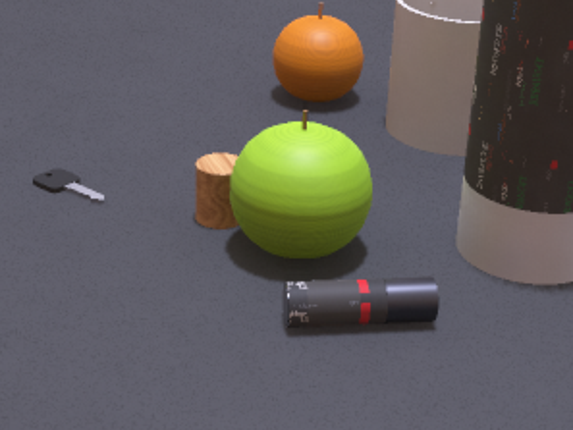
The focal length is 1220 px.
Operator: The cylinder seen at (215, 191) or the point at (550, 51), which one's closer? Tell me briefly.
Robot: The point at (550, 51), I think.
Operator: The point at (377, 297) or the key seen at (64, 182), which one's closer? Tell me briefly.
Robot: The point at (377, 297), I think.
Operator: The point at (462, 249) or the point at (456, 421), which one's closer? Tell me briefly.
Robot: The point at (456, 421), I think.
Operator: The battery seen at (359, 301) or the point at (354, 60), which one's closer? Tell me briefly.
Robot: The battery seen at (359, 301), I think.
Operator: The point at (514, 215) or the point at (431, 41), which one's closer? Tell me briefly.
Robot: The point at (514, 215), I think.
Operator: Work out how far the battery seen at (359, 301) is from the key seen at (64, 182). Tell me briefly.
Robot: Roughly 0.210 m.
